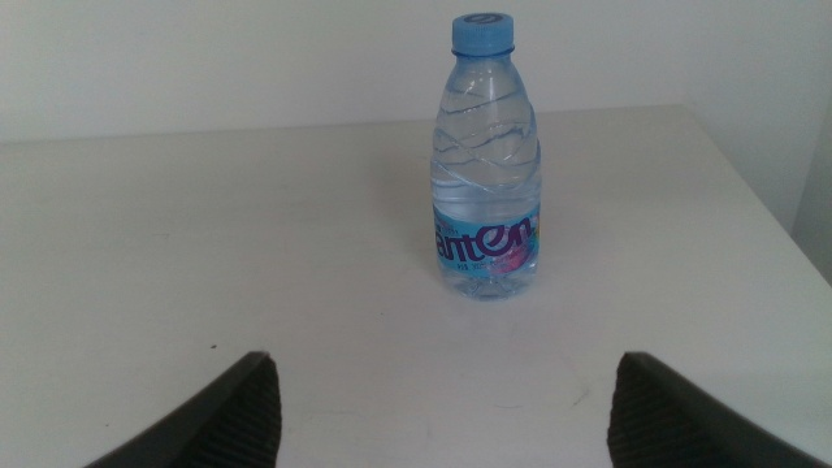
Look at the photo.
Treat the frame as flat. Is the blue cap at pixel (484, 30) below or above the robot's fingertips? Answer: In the frame, the blue cap at pixel (484, 30) is above the robot's fingertips.
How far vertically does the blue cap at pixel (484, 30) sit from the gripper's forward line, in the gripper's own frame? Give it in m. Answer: Looks like 0.064m up.
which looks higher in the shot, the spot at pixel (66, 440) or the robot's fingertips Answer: The robot's fingertips are higher in the shot.
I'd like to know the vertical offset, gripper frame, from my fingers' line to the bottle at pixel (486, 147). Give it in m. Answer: It's 0.006m up.
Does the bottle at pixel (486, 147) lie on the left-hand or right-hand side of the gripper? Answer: Right, I think.
